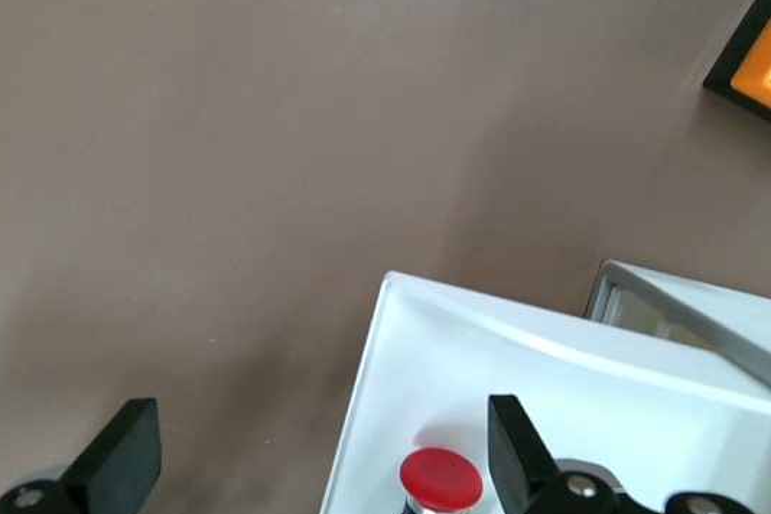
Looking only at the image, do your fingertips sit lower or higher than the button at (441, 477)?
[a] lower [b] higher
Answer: [b]
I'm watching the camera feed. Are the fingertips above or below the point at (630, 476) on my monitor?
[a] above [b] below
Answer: [a]
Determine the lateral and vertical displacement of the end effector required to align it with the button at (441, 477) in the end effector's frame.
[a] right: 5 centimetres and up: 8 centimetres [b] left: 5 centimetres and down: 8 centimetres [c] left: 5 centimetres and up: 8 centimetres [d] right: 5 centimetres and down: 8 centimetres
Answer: [d]
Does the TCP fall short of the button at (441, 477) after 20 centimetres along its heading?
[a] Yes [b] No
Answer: [b]
